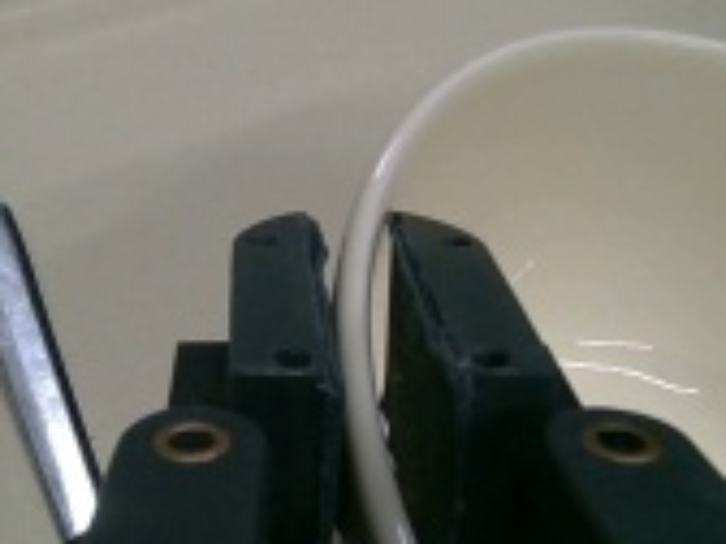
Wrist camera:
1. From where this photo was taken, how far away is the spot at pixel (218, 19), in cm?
Maybe 20.2 cm.
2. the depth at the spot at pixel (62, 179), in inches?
That's 6.4 in.
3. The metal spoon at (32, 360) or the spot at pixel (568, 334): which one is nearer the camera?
the metal spoon at (32, 360)
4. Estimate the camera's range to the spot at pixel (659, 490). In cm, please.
About 6.8 cm from the camera.
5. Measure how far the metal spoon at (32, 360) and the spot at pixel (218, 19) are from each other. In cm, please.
The distance is about 9.4 cm.
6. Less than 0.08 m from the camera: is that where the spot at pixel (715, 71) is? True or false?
False
